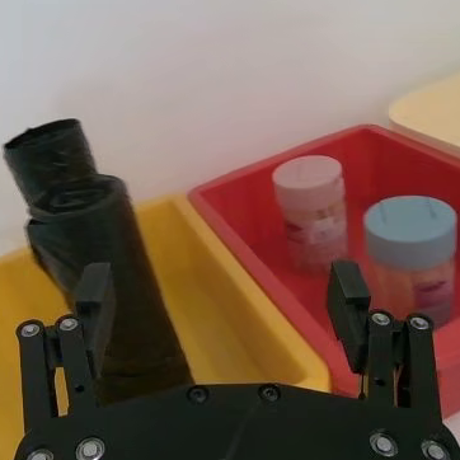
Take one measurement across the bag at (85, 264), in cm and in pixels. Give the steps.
Actual span ~ 4.7 cm
Opposite edges: (50, 277), (143, 244)
Span in pixels = sqrt((143 - 50)**2 + (277 - 244)**2) = 99 px
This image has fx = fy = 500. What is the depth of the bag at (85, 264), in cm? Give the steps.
Distance = focal length * actual span / span in pixels = 500 * 4.7 / 99 = 23.7 cm
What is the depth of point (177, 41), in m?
0.411
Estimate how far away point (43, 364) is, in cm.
14.2
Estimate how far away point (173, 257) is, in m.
0.452
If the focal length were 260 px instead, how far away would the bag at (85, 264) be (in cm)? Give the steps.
Distance = focal length * actual span / span in pixels = 260 * 4.7 / 99 = 12.3 cm
